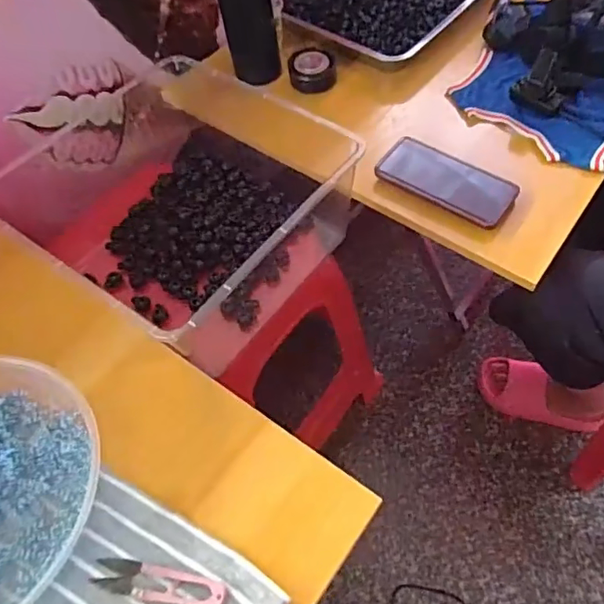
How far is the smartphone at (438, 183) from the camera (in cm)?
66.7
